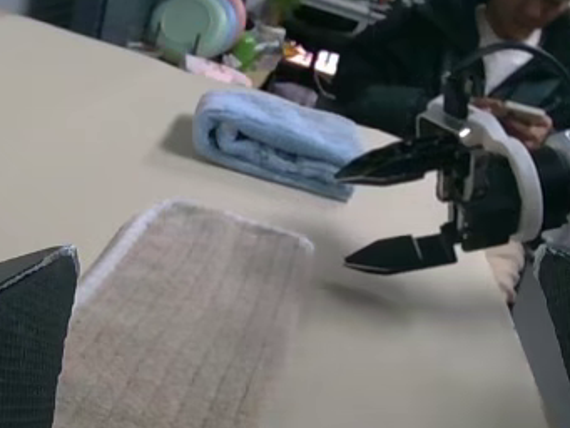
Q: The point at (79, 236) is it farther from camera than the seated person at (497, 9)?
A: No.
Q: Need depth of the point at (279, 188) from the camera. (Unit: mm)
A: 558 millimeters.
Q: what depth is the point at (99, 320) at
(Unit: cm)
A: 31.0 centimeters.
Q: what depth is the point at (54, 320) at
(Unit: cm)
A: 9.0 centimeters.
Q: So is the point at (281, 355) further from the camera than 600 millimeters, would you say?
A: No.
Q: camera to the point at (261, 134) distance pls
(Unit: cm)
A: 55.8 centimeters.
